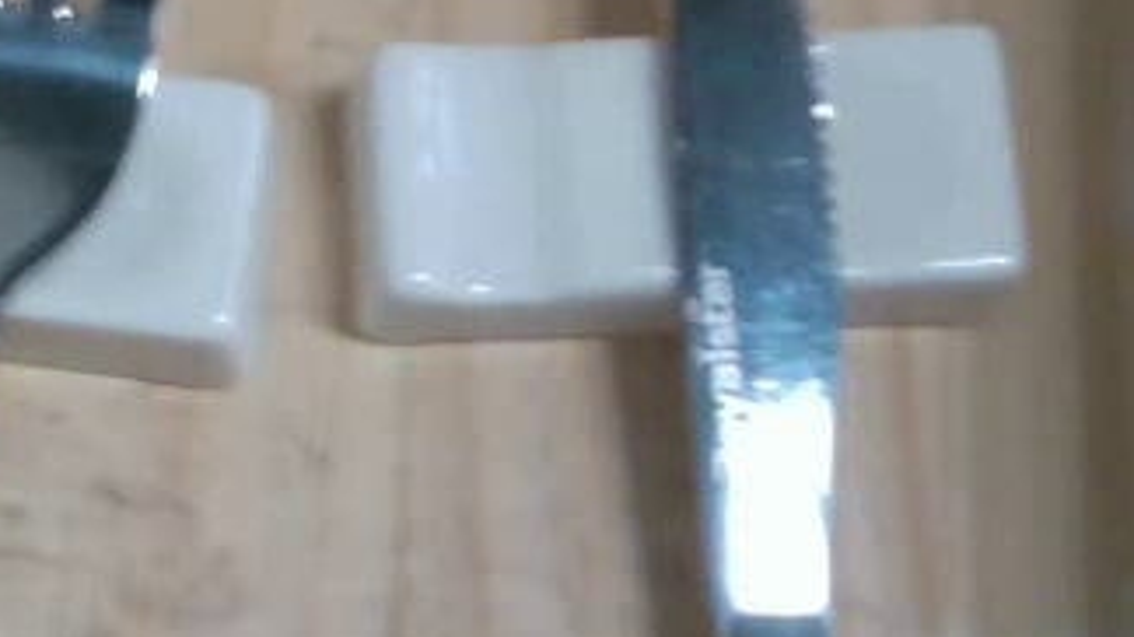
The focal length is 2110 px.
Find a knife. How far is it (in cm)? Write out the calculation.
Position in the image: (750, 197)
Opposite edges: (695, 393), (838, 385)
Span in the image = sqrt((838 - 695)^2 + (393 - 385)^2) = 143 px
Real span ≈ 1.6 cm
Depth = focal length * real span / span in the image = 2110 * 1.6 / 143 = 23.6 cm
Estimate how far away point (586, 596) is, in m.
0.245
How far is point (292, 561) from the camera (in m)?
0.244
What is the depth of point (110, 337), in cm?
24.0
